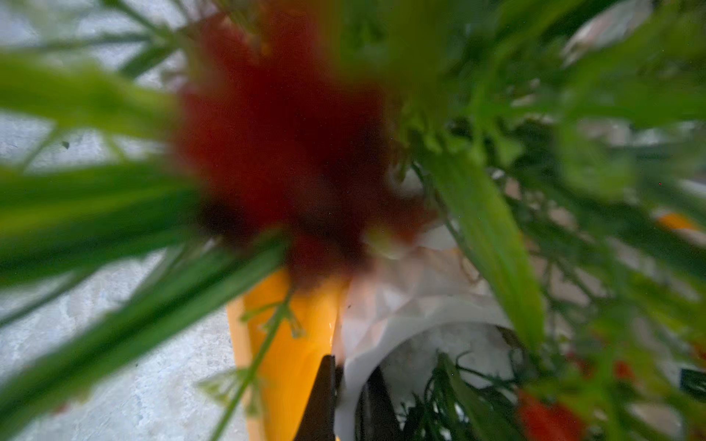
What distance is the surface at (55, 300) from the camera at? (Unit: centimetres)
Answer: 15.8 cm, roughly.
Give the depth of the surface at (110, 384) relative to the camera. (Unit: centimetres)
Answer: Its depth is about 16.3 cm.
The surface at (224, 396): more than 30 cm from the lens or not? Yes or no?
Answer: no
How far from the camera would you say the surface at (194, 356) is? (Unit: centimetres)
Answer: Estimated at 16.4 cm.
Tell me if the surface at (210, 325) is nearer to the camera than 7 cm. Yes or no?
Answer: no
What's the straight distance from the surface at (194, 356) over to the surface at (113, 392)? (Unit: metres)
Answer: Somewhere around 0.058 m.
